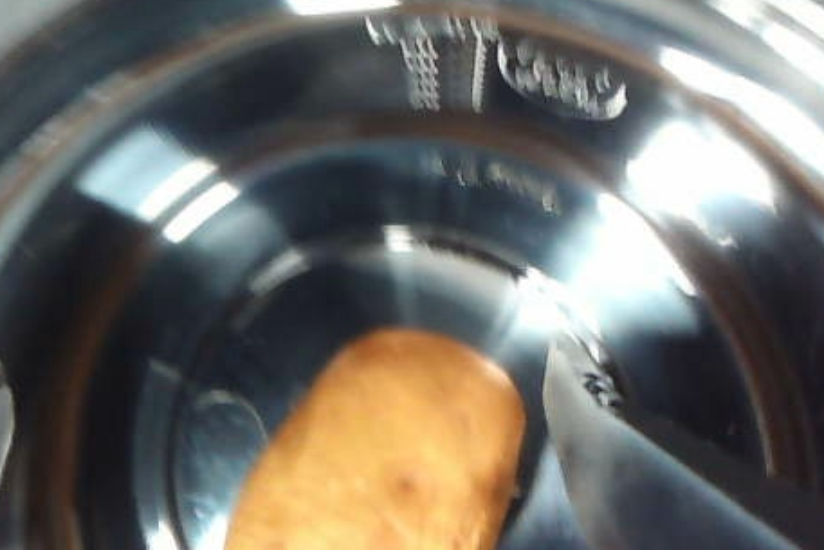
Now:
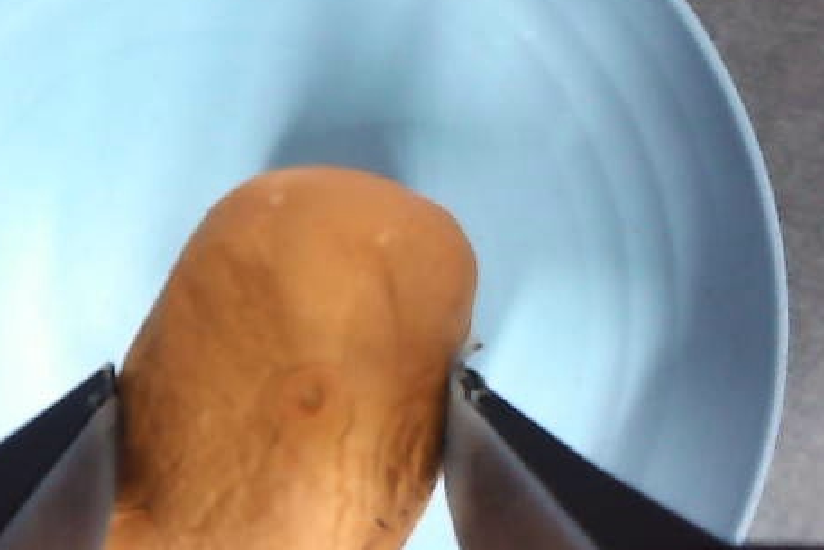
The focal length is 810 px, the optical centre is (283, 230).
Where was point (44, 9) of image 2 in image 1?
out of view
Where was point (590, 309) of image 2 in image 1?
out of view
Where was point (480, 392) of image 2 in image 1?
on the gripper
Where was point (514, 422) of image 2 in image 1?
on the gripper
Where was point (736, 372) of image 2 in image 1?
out of view
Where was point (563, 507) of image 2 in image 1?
on the gripper
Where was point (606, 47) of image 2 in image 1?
out of view
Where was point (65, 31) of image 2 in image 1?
out of view
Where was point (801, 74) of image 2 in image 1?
out of view
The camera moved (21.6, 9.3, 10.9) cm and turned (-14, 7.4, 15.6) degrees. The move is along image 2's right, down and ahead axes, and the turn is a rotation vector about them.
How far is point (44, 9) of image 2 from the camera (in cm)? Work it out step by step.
Same point in image 1: out of view, so can't triangulate
Estimated depth: about 16.1 cm
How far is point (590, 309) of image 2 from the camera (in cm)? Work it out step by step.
Same point in image 1: out of view, so can't triangulate
Estimated depth: about 16.0 cm
